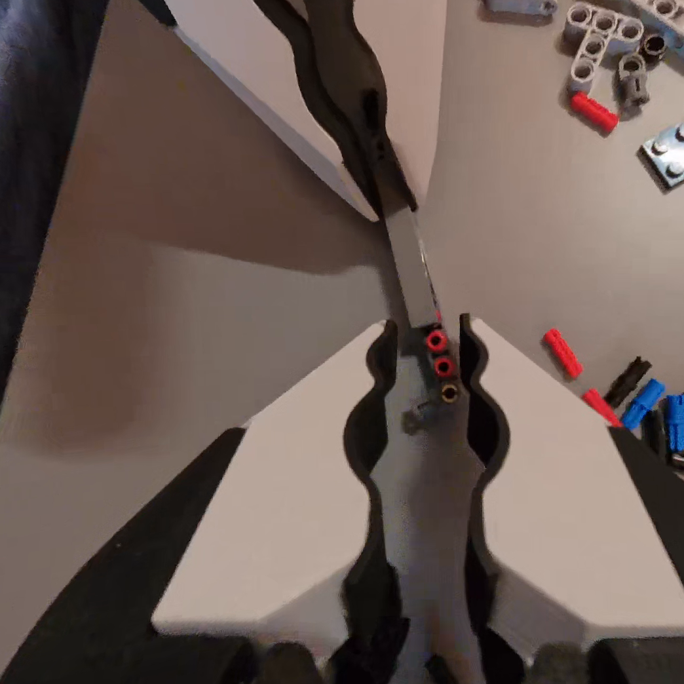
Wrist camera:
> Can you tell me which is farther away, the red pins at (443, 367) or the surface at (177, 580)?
Depth comparison of the red pins at (443, 367) and the surface at (177, 580): the farther is the red pins at (443, 367).
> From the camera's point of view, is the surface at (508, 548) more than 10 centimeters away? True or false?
False
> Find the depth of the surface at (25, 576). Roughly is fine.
The surface at (25, 576) sits 19 centimeters from the camera.
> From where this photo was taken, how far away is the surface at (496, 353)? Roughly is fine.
The image puts the surface at (496, 353) at a depth of 11 centimeters.
